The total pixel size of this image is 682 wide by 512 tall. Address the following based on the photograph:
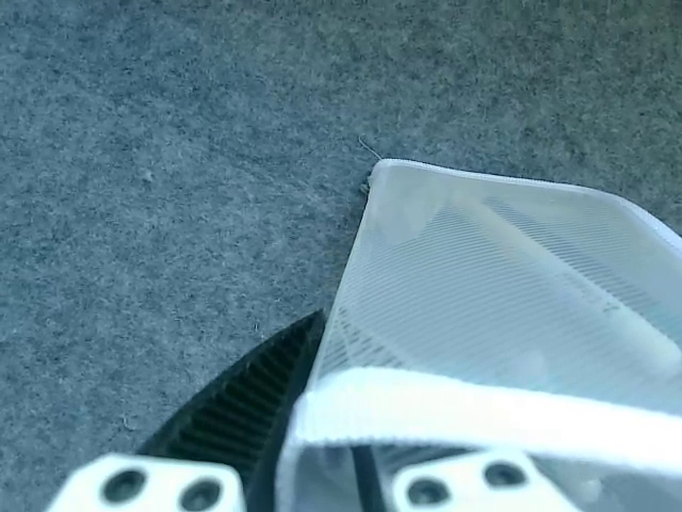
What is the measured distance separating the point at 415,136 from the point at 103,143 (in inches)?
6.86

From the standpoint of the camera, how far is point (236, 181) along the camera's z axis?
0.269 m

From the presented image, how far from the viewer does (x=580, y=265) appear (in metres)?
0.246

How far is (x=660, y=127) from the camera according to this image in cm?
28.1

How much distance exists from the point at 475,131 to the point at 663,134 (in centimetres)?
11.1

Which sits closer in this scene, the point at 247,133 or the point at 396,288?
the point at 396,288

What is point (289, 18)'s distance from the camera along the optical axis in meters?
0.279

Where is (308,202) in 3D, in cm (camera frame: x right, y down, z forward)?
(-1.9, -3.0, 27.0)

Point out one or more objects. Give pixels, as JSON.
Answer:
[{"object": "mesh pouch", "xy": [501, 277]}]

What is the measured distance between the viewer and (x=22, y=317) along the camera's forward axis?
258mm

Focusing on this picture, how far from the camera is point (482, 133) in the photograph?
0.908 feet

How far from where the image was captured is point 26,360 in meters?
0.257

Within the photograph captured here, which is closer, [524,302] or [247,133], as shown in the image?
[524,302]

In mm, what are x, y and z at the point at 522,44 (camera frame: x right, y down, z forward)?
(106, -123, 283)

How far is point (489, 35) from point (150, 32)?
0.640 ft

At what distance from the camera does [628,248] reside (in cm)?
25.5
